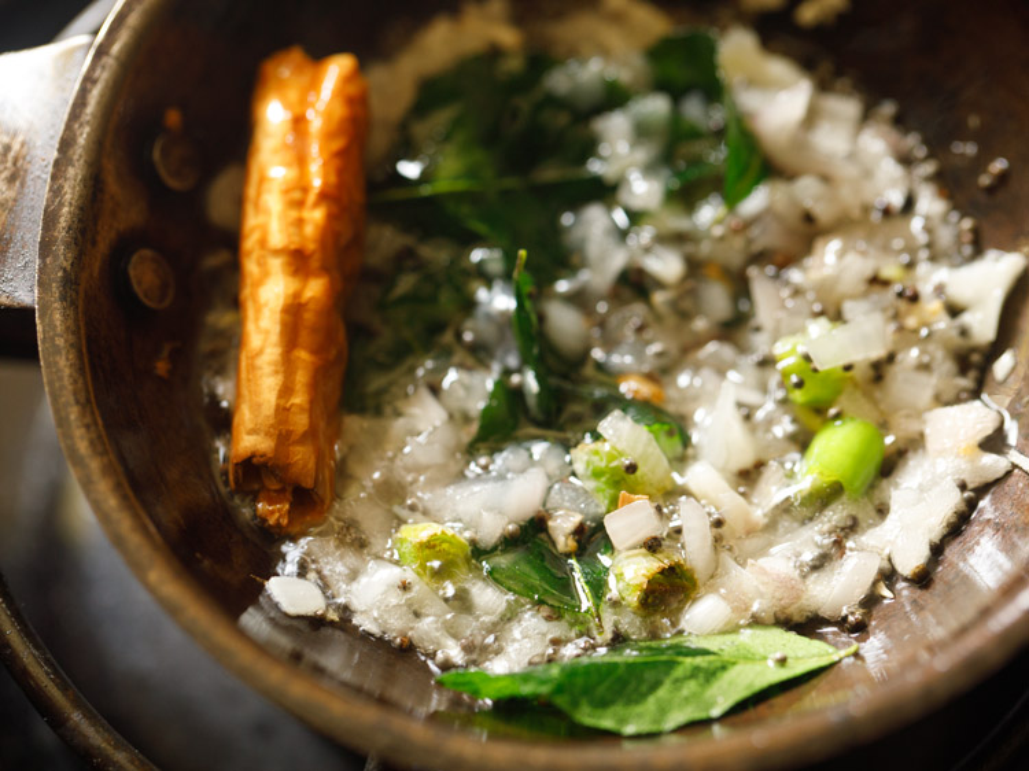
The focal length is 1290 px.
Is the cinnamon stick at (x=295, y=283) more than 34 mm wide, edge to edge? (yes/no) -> no
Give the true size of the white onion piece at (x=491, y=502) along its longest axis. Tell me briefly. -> Physically, the white onion piece at (x=491, y=502) is about 15 mm in length.
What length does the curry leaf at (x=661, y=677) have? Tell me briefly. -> The longest visible dimension of the curry leaf at (x=661, y=677) is 46 mm.
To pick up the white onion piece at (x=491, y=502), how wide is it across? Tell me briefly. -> The true width of the white onion piece at (x=491, y=502) is 8 mm.
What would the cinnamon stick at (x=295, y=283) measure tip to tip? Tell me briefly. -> Physically, the cinnamon stick at (x=295, y=283) is about 60 mm in length.
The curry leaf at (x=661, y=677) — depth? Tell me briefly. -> From the viewpoint of this photo, the curry leaf at (x=661, y=677) is 142 mm away.
